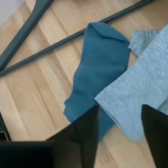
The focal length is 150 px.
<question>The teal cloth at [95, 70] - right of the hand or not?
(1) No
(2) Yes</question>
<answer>(1) No</answer>
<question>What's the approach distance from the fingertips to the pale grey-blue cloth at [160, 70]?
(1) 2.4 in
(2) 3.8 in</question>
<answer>(2) 3.8 in</answer>
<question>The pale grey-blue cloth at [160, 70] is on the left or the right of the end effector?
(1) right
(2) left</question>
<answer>(1) right</answer>
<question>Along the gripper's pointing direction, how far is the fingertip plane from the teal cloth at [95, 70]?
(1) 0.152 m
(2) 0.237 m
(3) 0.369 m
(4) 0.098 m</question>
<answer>(1) 0.152 m</answer>
